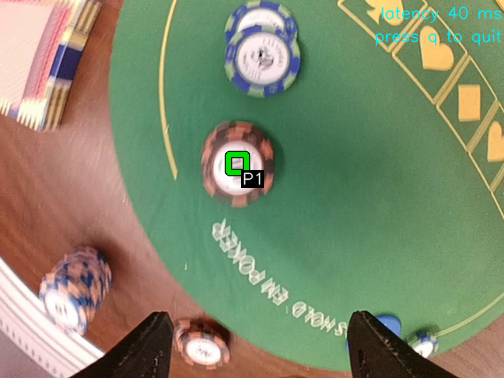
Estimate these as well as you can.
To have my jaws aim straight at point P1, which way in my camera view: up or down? up
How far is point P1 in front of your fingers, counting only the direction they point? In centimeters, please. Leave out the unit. 7.1
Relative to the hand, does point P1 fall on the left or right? left
